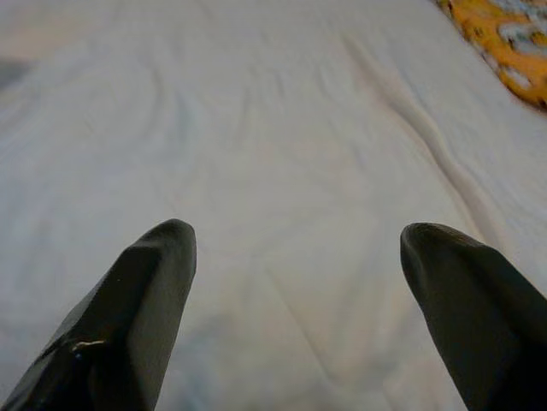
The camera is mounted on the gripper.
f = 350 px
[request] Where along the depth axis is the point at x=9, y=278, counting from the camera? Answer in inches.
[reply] 7.4 inches.
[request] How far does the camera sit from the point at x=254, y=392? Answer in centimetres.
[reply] 19.4 centimetres.
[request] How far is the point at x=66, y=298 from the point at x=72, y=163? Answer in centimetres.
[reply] 9.7 centimetres.
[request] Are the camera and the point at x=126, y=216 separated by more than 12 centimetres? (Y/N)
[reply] Y.
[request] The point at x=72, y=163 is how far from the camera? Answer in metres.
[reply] 0.237 metres.
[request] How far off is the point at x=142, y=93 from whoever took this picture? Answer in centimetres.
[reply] 30.2 centimetres.
